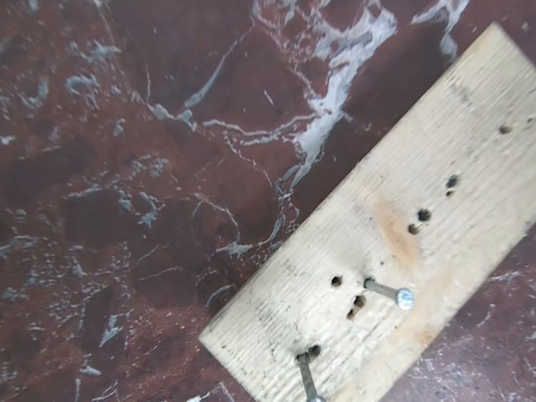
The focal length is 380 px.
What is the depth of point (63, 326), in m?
0.201
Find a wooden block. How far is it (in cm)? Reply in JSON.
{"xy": [491, 131], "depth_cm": 18.2}
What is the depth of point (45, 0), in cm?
20.8
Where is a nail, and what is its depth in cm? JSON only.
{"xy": [402, 296], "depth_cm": 13.2}
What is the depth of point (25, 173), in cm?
20.3
